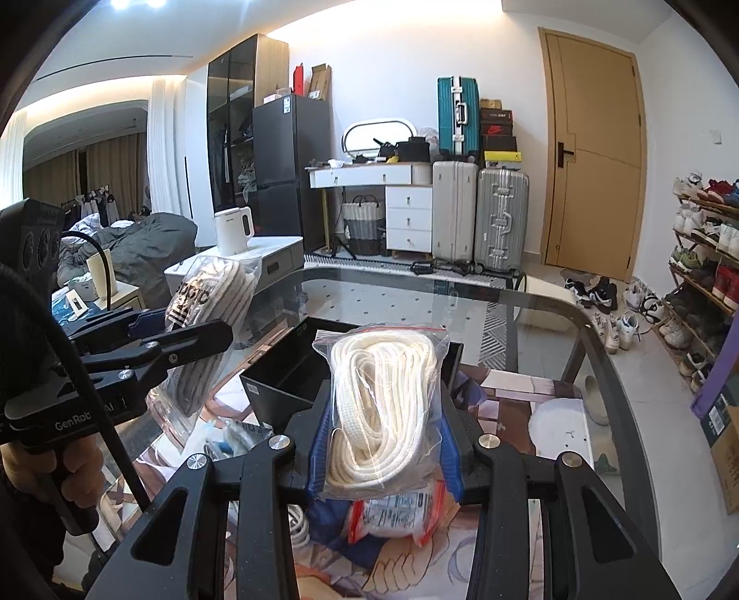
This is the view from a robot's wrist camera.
Query: Find the distance between the open black box at <287, 369> and the camera.
[a] 18 cm [b] 28 cm
Result: b
Query: When you look at this photo, can you tell me which of the two, the striped bag at <208, 300> or the point at <347, 231>, is positioned farther away from the camera that took it?
[a] the point at <347, 231> [b] the striped bag at <208, 300>
Result: a
Query: please estimate depth for the point at <328, 93>
[a] 197 cm [b] 85 cm [c] 130 cm
Result: a
Query: Can you estimate how far the open black box at <287, 369> is from the striped bag at <208, 300>?
[a] 11 cm [b] 7 cm [c] 16 cm
Result: c
